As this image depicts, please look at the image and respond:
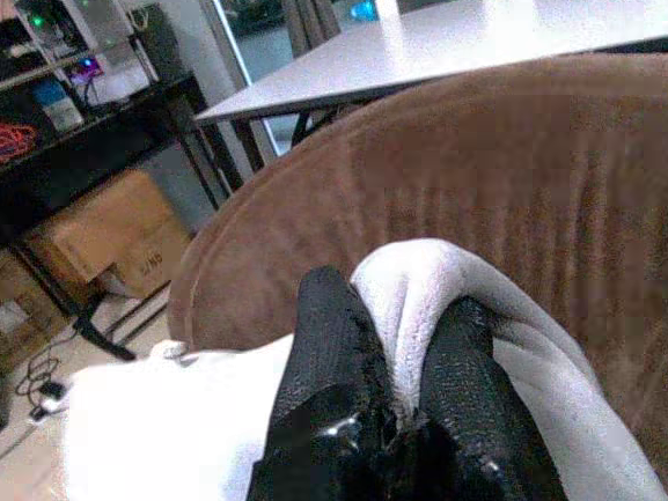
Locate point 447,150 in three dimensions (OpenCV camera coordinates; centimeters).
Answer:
(13.5, -11.8, 55.3)

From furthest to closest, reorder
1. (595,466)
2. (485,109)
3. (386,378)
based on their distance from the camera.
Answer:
(485,109) > (595,466) > (386,378)

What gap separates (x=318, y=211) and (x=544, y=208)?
0.288 m

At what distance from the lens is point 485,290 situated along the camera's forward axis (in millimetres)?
88

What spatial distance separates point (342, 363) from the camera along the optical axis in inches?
2.44

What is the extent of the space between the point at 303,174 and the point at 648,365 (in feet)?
1.498

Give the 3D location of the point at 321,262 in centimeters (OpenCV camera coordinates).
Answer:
(-1.7, 1.6, 64.8)

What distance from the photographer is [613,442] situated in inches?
3.63

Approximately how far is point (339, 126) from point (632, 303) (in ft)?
1.393

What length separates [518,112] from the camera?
50.5 centimetres

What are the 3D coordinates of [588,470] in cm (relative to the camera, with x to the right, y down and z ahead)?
(4.9, 4.2, 8.8)

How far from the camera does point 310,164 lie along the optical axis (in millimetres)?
654

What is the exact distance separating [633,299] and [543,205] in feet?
0.405

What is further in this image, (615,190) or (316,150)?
(316,150)

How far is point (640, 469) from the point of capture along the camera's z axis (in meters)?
0.091

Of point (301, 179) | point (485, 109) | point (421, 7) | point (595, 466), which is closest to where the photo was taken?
point (595, 466)

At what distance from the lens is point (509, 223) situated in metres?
0.507

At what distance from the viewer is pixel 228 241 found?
2.138 ft

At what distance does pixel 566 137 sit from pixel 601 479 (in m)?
0.448

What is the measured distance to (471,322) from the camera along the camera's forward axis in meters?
0.073

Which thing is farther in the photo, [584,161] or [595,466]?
[584,161]

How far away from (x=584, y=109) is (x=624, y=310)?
0.200m

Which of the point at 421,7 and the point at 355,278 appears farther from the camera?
the point at 421,7
